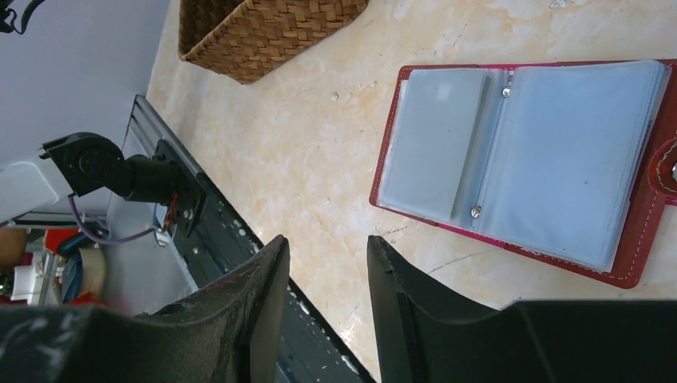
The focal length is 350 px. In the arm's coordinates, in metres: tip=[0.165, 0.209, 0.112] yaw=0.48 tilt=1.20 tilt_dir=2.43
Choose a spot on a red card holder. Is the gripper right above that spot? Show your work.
Red card holder: at (655, 189)
Spot straight below the gripper: (440, 246)
Offset right in the picture ~ 0.107 m
Offset up in the picture ~ 0.022 m
Picture right, in the arm's axes = (cos(yaw), sin(yaw)) = (cos(0.48), sin(0.48)) = (0.887, 0.462)
Picture up, in the arm's axes = (-sin(yaw), cos(yaw)) = (-0.462, 0.887)
Move = offset right * picture right + offset up * picture up = 0.107 * (0.887, 0.462) + 0.022 * (-0.462, 0.887) = (0.085, 0.069) m
Target = tip + move = (0.165, 0.209) + (0.085, 0.069) = (0.250, 0.278) m
Distance to move = sqrt(0.085**2 + 0.069**2) = 0.109 m
Lined up (within 0.02 m)? 0.109 >= 0.02, so no
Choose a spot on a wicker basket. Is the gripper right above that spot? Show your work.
Wicker basket: at (240, 36)
Spot straight below the gripper: (440, 246)
Offset right in the picture ~ -0.148 m
Offset up in the picture ~ 0.188 m
Picture right, in the arm's axes = (cos(yaw), sin(yaw)) = (cos(0.48), sin(0.48)) = (0.887, 0.462)
Picture up, in the arm's axes = (-sin(yaw), cos(yaw)) = (-0.462, 0.887)
Move = offset right * picture right + offset up * picture up = -0.148 * (0.887, 0.462) + 0.188 * (-0.462, 0.887) = (-0.218, 0.098) m
Target = tip + move = (0.165, 0.209) + (-0.218, 0.098) = (-0.053, 0.307) m
Distance to move = sqrt((-0.218)**2 + 0.098**2) = 0.239 m
Lined up (within 0.02 m)? 0.239 >= 0.02, so no
